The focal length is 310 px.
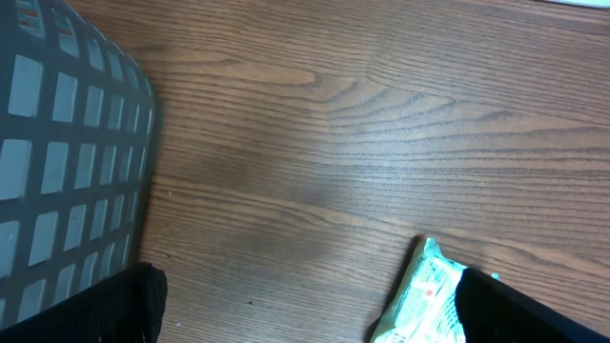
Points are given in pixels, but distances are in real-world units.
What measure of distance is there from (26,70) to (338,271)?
262mm

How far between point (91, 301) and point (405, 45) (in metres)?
0.299

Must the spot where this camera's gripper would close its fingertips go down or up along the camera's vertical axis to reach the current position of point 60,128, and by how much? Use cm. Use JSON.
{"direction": "up", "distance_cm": 5.6}

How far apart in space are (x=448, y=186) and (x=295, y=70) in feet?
0.589

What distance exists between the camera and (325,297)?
296 mm

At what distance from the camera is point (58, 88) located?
147 mm

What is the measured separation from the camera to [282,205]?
0.294 meters

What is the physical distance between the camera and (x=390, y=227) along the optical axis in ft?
0.958

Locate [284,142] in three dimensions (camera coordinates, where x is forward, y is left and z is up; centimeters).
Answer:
(29.3, 2.0, 2.8)

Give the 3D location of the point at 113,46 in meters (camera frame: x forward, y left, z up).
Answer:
(0.213, 0.133, 0.088)

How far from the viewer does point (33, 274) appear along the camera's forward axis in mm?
152

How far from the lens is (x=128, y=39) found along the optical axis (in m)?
0.294

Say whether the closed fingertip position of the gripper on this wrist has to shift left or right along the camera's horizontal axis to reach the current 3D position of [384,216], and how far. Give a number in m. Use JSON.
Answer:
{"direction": "right", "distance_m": 0.075}

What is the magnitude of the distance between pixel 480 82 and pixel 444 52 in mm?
44

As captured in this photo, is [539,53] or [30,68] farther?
[539,53]

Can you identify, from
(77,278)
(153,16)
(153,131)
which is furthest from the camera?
(153,16)

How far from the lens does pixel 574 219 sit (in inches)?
11.31

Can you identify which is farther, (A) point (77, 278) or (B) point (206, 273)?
(B) point (206, 273)

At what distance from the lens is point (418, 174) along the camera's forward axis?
29.0cm

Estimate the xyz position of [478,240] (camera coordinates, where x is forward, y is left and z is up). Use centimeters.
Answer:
(29.0, -16.3, -6.5)

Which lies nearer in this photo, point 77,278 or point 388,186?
point 77,278

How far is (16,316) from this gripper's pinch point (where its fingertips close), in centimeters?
15.2

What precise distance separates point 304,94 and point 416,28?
122mm

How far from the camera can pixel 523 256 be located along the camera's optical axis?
29.0 centimetres

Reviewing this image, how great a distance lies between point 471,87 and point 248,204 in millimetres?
236

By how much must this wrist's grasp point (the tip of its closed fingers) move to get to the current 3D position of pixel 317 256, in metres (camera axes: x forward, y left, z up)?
(0.200, -0.012, -0.047)

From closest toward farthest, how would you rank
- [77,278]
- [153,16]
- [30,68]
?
[30,68] < [77,278] < [153,16]
